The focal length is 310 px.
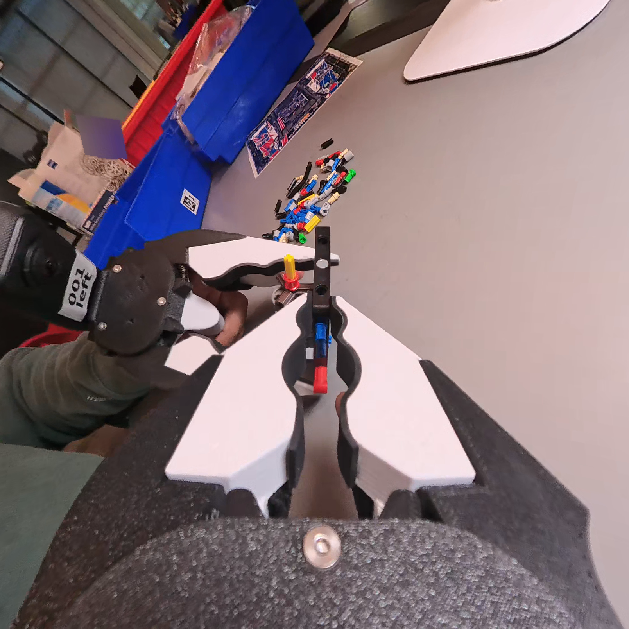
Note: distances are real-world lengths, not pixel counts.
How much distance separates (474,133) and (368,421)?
24.1 centimetres

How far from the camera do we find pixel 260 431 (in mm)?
72

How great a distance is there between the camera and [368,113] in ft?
1.128

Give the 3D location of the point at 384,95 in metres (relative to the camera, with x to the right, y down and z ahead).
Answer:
(0.074, -0.227, 0.338)

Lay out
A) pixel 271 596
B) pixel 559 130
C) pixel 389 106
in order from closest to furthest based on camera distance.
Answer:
pixel 271 596
pixel 559 130
pixel 389 106

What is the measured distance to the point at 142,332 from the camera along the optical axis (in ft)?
0.675

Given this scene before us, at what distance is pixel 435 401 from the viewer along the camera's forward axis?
0.079 metres

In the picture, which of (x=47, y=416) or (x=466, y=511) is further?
(x=47, y=416)

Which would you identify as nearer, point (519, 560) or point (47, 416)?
point (519, 560)

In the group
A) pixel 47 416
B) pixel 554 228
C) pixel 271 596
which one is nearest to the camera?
pixel 271 596

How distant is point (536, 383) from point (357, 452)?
11.0 centimetres

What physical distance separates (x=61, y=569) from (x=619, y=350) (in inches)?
7.04

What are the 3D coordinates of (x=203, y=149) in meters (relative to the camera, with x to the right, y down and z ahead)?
(-0.187, -0.278, 0.556)

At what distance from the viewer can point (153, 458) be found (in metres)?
0.066

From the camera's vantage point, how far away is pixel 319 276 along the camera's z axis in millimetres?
147

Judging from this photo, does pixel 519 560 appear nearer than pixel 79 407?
Yes

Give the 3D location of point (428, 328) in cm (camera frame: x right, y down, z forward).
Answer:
(6.7, 0.9, 18.1)

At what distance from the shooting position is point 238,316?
0.895 ft

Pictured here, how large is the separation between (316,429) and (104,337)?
150mm

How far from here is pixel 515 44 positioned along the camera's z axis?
238 mm

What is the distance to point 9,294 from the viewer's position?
143 millimetres

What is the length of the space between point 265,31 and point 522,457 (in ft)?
2.265

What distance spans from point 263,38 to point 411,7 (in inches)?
10.26
